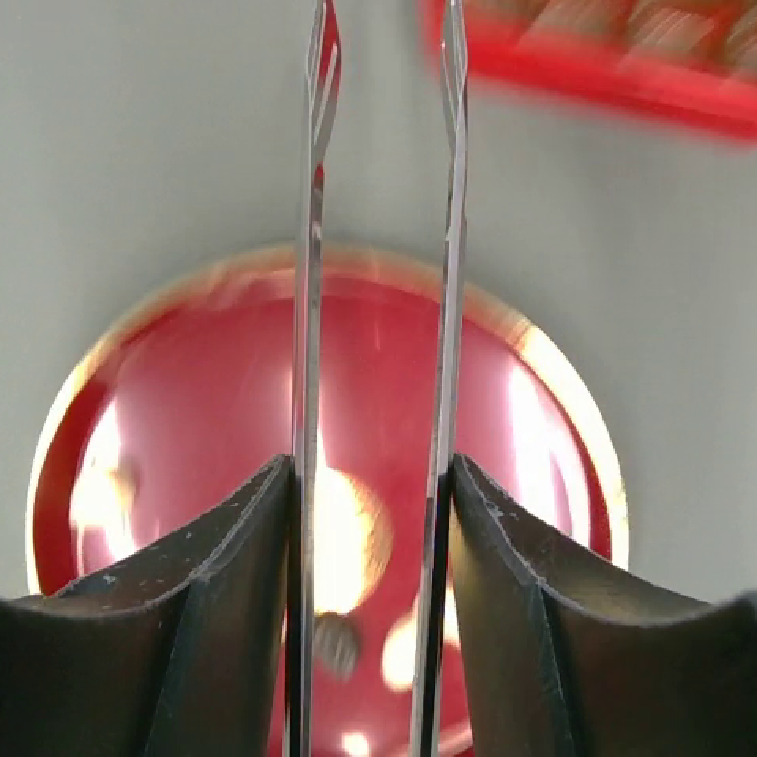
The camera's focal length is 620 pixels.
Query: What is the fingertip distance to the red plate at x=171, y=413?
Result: 21.0 cm
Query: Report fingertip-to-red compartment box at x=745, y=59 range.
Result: 28.3 cm
